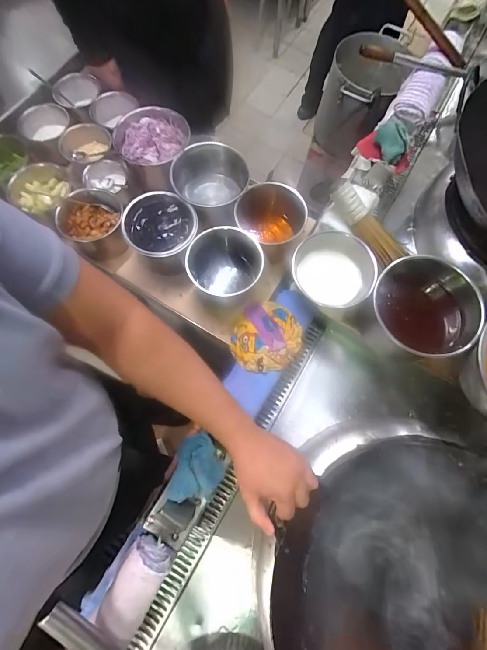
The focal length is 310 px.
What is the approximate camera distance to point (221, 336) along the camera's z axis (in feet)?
2.294

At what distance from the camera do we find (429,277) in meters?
0.604

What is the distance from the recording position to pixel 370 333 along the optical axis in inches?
26.68

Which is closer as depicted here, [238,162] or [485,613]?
[485,613]

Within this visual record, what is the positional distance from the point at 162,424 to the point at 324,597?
96.5 cm

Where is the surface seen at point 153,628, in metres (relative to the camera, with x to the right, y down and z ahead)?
(-0.161, 0.545, 0.565)

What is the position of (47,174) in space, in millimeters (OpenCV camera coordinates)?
(-448, -345, 721)

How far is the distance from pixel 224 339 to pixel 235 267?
6.63 inches

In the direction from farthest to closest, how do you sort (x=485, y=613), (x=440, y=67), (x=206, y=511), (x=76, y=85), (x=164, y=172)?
(x=440, y=67) > (x=76, y=85) > (x=164, y=172) > (x=206, y=511) > (x=485, y=613)

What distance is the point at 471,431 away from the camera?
2.184 ft

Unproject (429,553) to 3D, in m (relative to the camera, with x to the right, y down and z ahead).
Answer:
(0.308, 0.378, 0.521)

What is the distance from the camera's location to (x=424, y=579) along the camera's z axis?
0.504m

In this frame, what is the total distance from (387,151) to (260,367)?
63.1 centimetres

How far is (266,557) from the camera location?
1.789 ft

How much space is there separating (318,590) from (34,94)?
1.179 meters

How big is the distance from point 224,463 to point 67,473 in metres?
0.366

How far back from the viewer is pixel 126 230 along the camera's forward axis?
648mm

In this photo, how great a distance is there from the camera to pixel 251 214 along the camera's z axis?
0.812 metres

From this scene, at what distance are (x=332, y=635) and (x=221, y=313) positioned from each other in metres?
0.579

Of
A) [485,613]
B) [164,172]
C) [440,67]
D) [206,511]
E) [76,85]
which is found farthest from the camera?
[440,67]

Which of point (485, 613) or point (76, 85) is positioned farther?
point (76, 85)

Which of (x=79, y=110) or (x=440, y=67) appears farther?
(x=440, y=67)

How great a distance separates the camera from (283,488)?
1.306 feet
